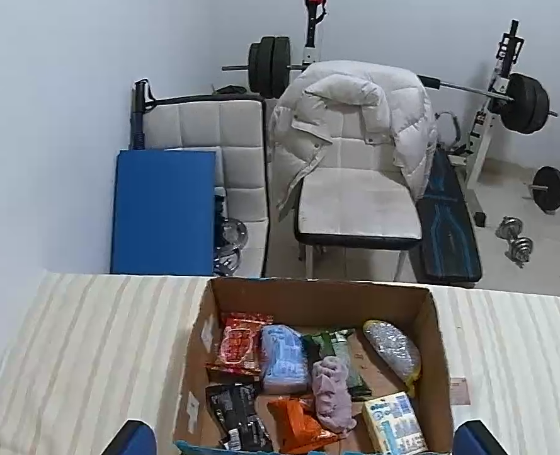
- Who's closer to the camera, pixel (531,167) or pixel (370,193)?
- pixel (370,193)
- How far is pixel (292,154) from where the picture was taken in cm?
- 144 cm
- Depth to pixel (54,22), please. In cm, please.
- 64 cm
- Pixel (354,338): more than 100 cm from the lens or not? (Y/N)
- N
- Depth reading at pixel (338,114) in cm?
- 136 cm
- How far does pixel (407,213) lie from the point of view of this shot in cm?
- 129 cm
